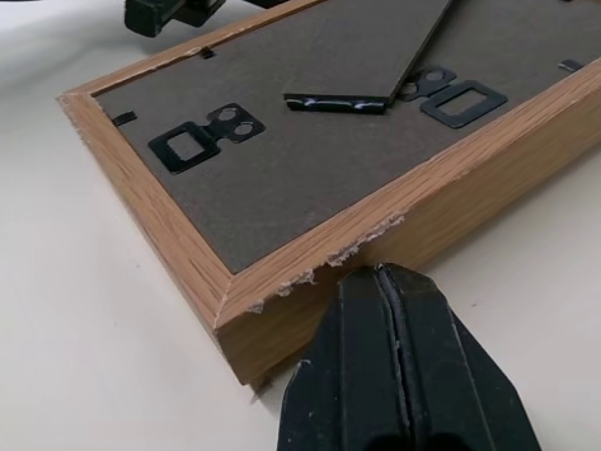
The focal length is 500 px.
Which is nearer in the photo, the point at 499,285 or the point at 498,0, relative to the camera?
the point at 499,285

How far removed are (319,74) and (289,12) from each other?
2.55 inches

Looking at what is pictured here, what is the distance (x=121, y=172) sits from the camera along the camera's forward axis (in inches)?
5.15

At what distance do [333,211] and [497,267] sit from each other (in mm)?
51

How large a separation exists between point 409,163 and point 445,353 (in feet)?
0.192

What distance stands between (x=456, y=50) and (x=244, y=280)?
0.105m

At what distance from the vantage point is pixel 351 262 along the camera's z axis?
9.9cm

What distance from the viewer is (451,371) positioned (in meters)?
0.063

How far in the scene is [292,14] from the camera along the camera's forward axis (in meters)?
0.200

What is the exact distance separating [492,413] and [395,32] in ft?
0.430

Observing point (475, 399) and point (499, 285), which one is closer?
point (475, 399)

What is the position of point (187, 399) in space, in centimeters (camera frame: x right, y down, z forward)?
(-2.6, 4.0, 11.6)

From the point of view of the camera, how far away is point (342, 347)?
67 mm

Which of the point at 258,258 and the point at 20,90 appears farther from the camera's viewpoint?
the point at 20,90

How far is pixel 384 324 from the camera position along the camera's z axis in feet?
0.235

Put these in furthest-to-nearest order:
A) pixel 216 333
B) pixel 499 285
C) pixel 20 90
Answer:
pixel 20 90
pixel 499 285
pixel 216 333

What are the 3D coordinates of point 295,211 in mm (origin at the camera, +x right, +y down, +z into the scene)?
(-1, -3, 109)

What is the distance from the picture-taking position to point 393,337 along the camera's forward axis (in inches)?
2.73

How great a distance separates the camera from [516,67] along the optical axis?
0.455 ft

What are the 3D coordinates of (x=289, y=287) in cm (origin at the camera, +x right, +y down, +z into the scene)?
(-0.2, 1.2, 9.4)

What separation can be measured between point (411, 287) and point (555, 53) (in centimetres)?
10.4

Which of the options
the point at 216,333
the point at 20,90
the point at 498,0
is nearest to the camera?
the point at 216,333

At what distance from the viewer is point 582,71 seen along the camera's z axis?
5.11 inches
